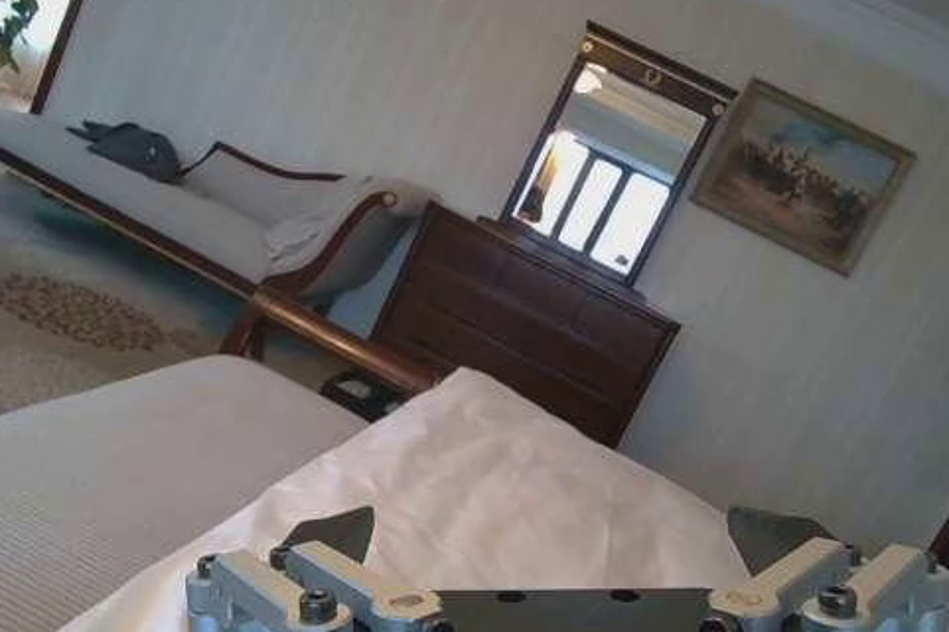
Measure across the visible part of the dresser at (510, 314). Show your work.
Physical size ≈ 112.4 cm
Edge pixels: (403, 267), (650, 377)
Size in pixels = √((650 - 403)² + (377 - 267)²) = 270 px
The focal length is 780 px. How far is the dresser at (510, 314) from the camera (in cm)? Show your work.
Distance = focal length · physical size / size in pixels = 780 · 112.4 / 270 = 324.7 cm
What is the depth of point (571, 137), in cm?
354.8
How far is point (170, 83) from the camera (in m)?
3.762
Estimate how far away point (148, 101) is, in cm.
378.2
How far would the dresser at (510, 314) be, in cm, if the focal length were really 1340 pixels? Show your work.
Distance = focal length · physical size / size in pixels = 1340 · 112.4 / 270 = 557.8 cm
